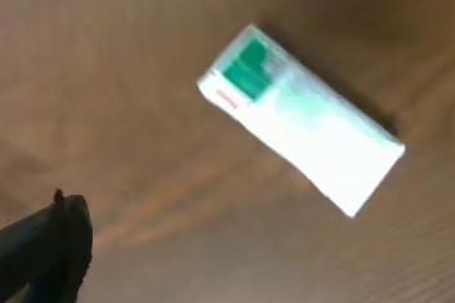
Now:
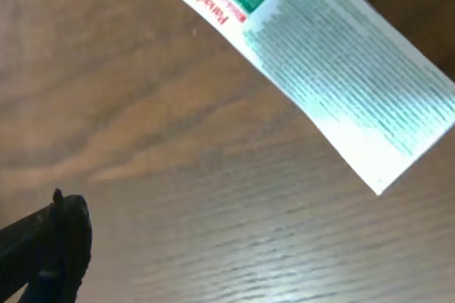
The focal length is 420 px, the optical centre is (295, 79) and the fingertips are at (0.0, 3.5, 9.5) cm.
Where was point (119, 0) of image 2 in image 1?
[146, 101]
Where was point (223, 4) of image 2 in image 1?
[235, 96]
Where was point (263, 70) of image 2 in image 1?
[267, 139]
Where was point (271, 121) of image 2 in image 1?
[270, 181]
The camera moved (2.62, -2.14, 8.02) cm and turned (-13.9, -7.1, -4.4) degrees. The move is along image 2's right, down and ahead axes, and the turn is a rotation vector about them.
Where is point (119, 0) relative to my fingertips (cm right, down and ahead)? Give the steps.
Same point in image 1: (146, 101)
Lens distortion: small
Corrected for the turn = (146, 101) rotated by (13.9, 7.1, 4.4) degrees = (203, -10)
Shift in x = 203 - 119 = 84 px
Pixels from centre = 203 - 295 = -92 px
Depth = (focal length × move right - pixels from centre × move ahead) / shift = (420 × 2.62 - (-92) × 8.02) / 84 = (1100.4 - (-737.84)) / 84 = 1838.24 / 84 = 21.9 cm
Right of the camera = (x - centre x) × depth / focal length = (119 - 295) × 21.9 / 420 = -9.2 cm
Down from the camera = (y - centre y) × depth / focal length = (0 - 79) × 21.9 / 420 = -4.1 cm
Offset = (right, down, depth) - fingertips = (-9.2, -4.1, 21.9) - (0.0, 3.5, 9.5) = (-9.2, -7.6, 12.4) cm
Between the fingers? no
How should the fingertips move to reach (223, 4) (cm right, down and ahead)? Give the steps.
Same point in image 1: (235, 96)
Lens distortion: small
Corrected for the turn = (235, 96) rotated by (13.9, 7.1, 4.4) degrees = (290, -9)
Shift in x = 290 - 223 = 67 px
Pixels from centre = 290 - 295 = -5 px
Depth = (focal length × move right - pixels from centre × move ahead) / shift = (420 × 2.62 - (-5) × 8.02) / 67 = (1100.4 - (-40.1)) / 67 = 1140.5 / 67 = 17.0 cm
Right of the camera = (x - centre x) × depth / focal length = (223 - 295) × 17.0 / 420 = -2.9 cm
Down from the camera = (y - centre y) × depth / focal length = (4 - 79) × 17.0 / 420 = -3.0 cm
Offset = (right, down, depth) - fingertips = (-2.9, -3.0, 17.0) - (0.0, 3.5, 9.5) = (-2.9, -6.5, 7.5) cm
Between the fingers? no
